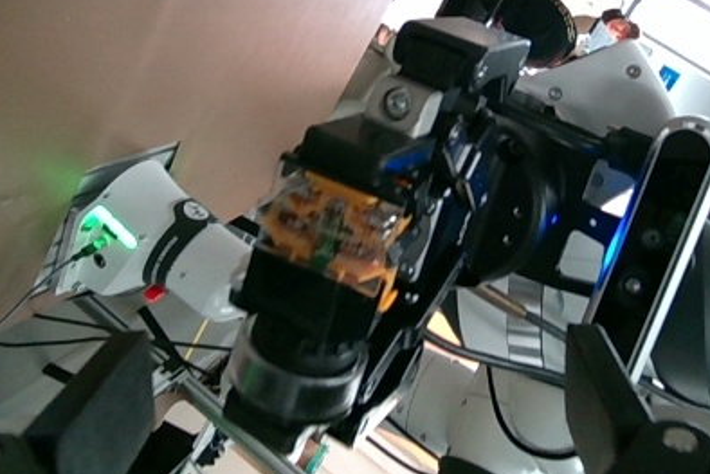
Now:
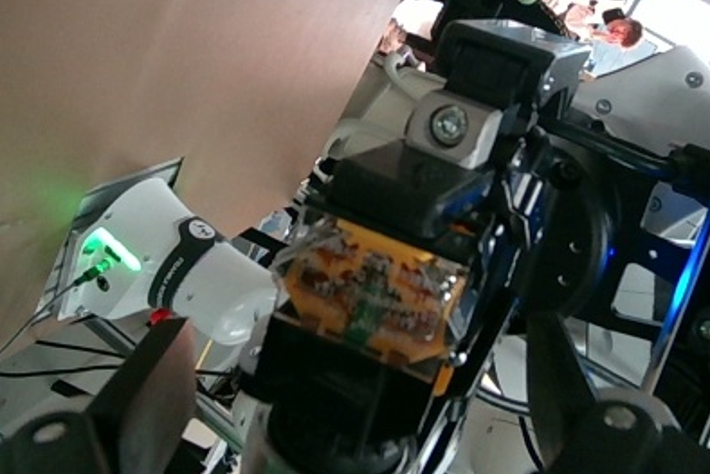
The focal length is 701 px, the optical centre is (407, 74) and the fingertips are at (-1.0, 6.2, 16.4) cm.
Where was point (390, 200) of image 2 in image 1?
[347, 158]
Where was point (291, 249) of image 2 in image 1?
[270, 197]
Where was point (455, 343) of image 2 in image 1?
[395, 269]
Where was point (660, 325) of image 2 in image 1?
[594, 282]
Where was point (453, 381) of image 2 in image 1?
[398, 304]
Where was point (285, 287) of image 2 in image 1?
[265, 224]
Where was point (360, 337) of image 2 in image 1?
[322, 262]
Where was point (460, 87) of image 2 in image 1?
[411, 72]
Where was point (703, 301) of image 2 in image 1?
[629, 262]
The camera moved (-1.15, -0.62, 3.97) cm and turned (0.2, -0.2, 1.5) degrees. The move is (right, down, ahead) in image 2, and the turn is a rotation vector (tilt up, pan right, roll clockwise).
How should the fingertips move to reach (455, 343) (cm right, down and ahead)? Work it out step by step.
Match in image 1: (395, 269)
Lens distortion: small
Without the rotation = (395, 269) rotated by (-0.2, 0.2, -1.5) degrees = (403, 272)
Shift in y = 272 - 343 = -71 px
Pixels from centre = 272 - 74 = 198 px
Depth = (focal length * move down - pixels from centre * move ahead) / shift = (701 * (-0.62) - 198 * 3.97) / (-71) = (-434.62 - 786.06) / (-71) = -1220.68 / (-71) = 17.2 cm
Right of the camera = (x - centre x) * depth / focal length = (455 - 407) * 17.2 / 701 = 1.2 cm
Down from the camera = (y - centre y) * depth / focal length = (343 - 74) * 17.2 / 701 = 6.6 cm
Offset = (right, down, depth) - fingertips = (1.2, 6.6, 17.2) - (-1.0, 6.2, 16.4) = (2.2, 0.4, 0.8) cm
Between the fingers? maybe
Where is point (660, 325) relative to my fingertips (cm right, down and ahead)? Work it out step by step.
Match in image 1: (594, 282)
Lens distortion: small
Without the rotation = (594, 282) rotated by (-0.2, 0.2, -1.5) degrees = (602, 280)
Shift in x = 602 - 660 = -58 px
Pixels from centre = 602 - 407 = 195 px
Depth = (focal length * move right - pixels from centre * move ahead) / shift = (701 * (-1.15) - 195 * 3.97) / (-58) = (-806.15 - 774.15) / (-58) = -1580.3 / (-58) = 27.2 cm
Right of the camera = (x - centre x) * depth / focal length = (660 - 407) * 27.2 / 701 = 9.8 cm
Down from the camera = (y - centre y) * depth / focal length = (325 - 74) * 27.2 / 701 = 9.7 cm
Offset = (right, down, depth) - fingertips = (9.8, 9.7, 27.2) - (-1.0, 6.2, 16.4) = (10.8, 3.5, 10.8) cm
Between the fingers? no
